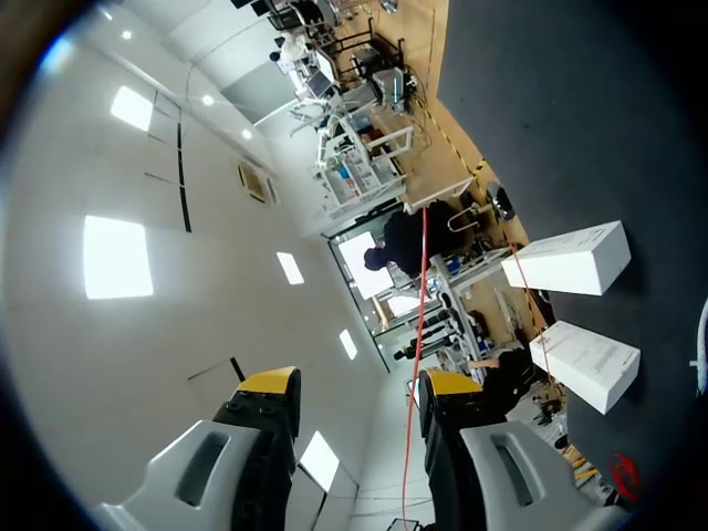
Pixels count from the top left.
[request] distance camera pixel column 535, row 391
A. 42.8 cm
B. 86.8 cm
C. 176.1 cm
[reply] C
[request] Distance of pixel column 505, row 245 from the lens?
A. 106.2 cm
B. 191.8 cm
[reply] B
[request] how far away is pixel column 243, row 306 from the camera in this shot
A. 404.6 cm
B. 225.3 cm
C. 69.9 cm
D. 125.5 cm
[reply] B
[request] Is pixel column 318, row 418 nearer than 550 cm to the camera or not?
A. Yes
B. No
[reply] A
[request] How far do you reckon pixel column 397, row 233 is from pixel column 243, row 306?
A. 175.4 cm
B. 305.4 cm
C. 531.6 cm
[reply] A
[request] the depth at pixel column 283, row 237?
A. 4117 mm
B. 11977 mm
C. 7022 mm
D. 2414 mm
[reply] A
